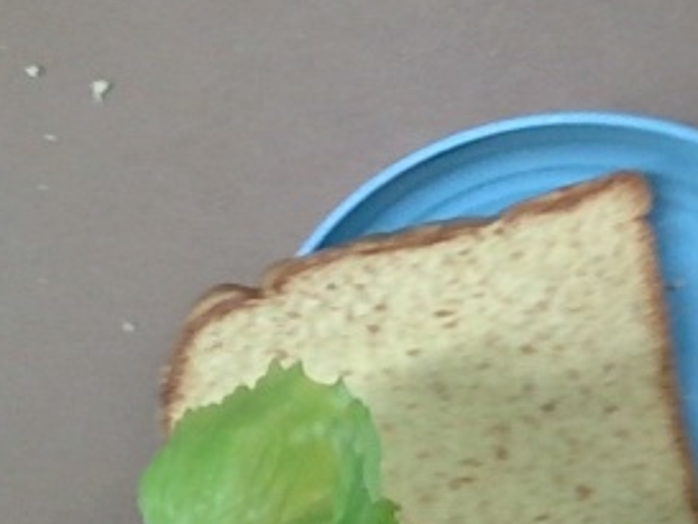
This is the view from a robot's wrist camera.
### Is the spot at [49, 236] at less than 17 in from the camera? Write 1 for yes and 0 for no.
1

### What's the distance from my viewpoint to the spot at [469, 471]? Answer in inches.
10.6 in

### Less than 5 in between the lens and the brown bread slice seen at [484, 400]? Write 1 for yes and 0 for no.
0

### quick q: the spot at [175, 515] under 10 in from the cam? Write 1 for yes and 0 for no.
1

